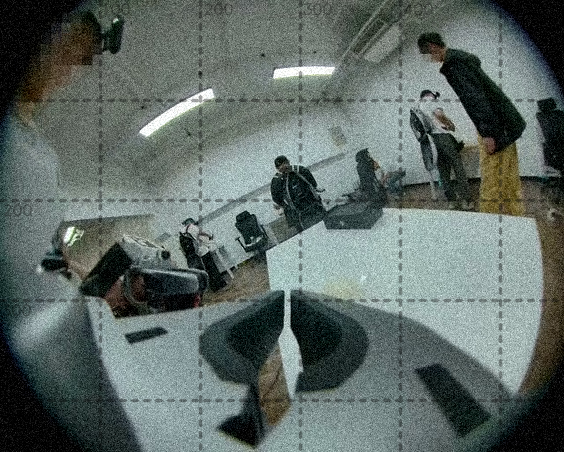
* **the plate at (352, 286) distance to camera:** 0.3 m.
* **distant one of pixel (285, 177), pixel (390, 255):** Pixel (285, 177).
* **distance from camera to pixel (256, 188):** 2.9 m.
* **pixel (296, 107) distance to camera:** 2.8 m.
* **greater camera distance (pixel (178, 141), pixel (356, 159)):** Pixel (178, 141).
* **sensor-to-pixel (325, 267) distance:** 0.4 m.
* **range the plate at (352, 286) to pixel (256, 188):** 2.9 m.
